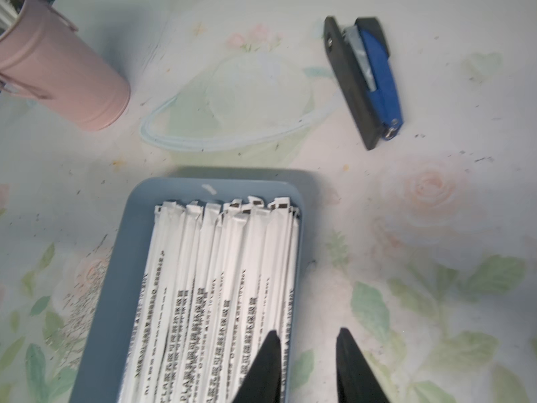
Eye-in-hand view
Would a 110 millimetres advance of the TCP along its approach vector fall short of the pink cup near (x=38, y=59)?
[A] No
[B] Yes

[B] Yes

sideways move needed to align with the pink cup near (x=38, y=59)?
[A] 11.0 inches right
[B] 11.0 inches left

[B] 11.0 inches left

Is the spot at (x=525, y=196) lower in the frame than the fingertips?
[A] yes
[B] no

[B] no

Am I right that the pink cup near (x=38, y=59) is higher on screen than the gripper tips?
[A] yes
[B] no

[A] yes

